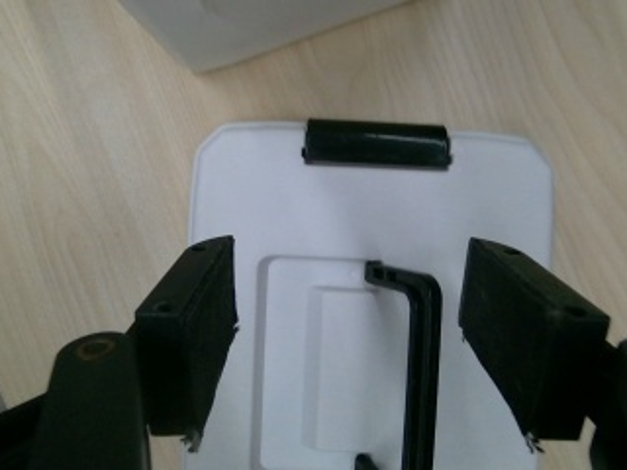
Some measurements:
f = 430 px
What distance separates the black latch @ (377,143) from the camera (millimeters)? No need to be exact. From the viewpoint of this photo, the black latch @ (377,143) is 201 millimeters away.
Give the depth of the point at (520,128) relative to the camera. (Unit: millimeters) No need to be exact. From where the picture was taken, the point at (520,128) is about 232 millimeters away.
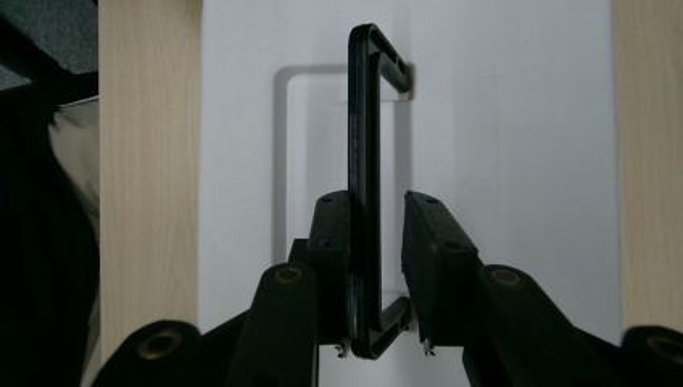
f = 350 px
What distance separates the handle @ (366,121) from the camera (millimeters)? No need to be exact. From the viewpoint of this photo, the handle @ (366,121) is 103 millimeters away.
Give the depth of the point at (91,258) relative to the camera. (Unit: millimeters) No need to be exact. From where the picture was taken, the point at (91,258) is about 375 millimeters away.
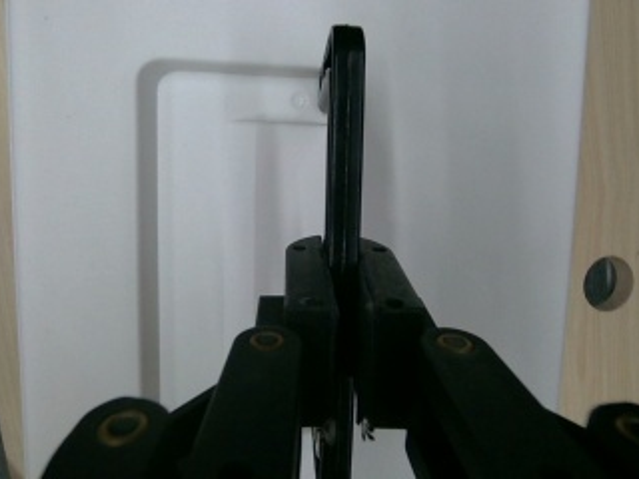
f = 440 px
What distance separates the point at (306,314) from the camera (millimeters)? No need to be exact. From the viewpoint of this photo, the point at (306,314) is 76 millimeters away.
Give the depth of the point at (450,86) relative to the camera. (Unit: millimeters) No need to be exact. From where the picture was taken, the point at (450,86) is about 159 millimeters away.
